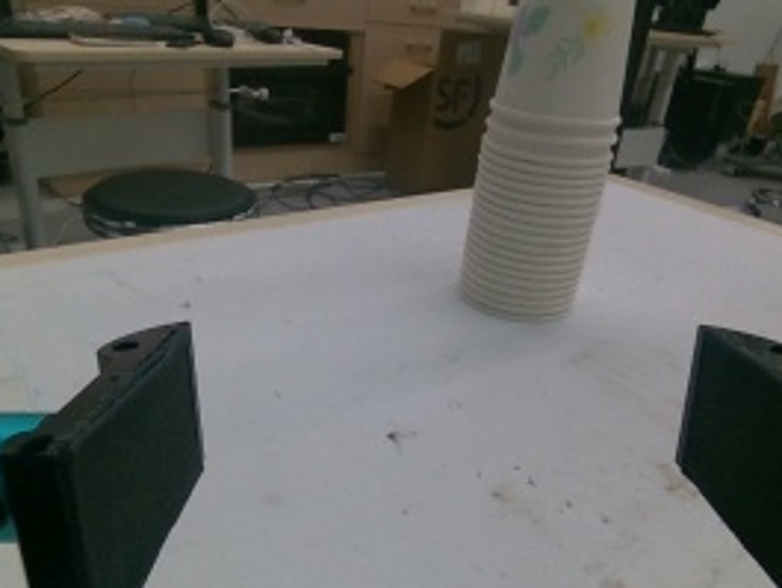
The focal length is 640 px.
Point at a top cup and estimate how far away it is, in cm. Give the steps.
Location: (565, 69)
Endpoints: (509, 46), (623, 63)
Apparent size = sqrt((623 - 509)^2 + (63 - 46)^2) = 115 px
Physical size: about 5.7 cm
Distance = focal length * physical size / apparent size = 640 * 5.7 / 115 = 31.7 cm
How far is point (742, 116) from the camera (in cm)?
356.4
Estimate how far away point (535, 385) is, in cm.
31.5
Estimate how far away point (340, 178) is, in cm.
288.8
